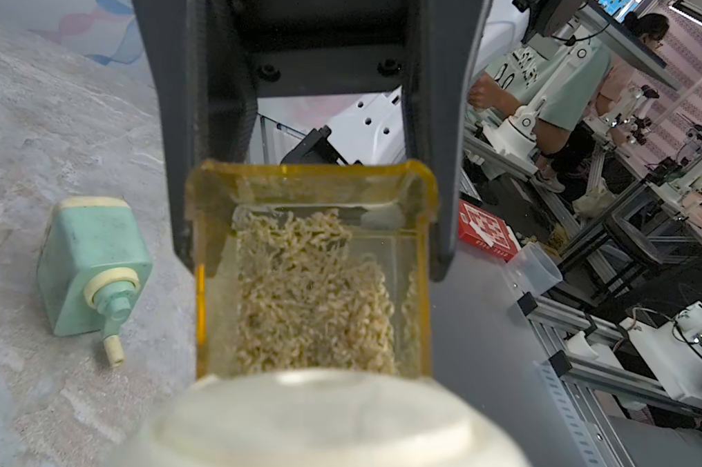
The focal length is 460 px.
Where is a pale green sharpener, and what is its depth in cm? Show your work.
Location: (93, 269)
Edge pixels: (72, 334), (114, 198)
Span in the image = sqrt((114 - 72)^2 + (334 - 198)^2) = 142 px
Real span: about 9.7 cm
Distance from the camera = focal length * real span / span in the image = 460 * 9.7 / 142 = 31.4 cm
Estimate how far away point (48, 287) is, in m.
0.331
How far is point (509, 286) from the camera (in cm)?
81.3
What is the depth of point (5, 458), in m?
0.275
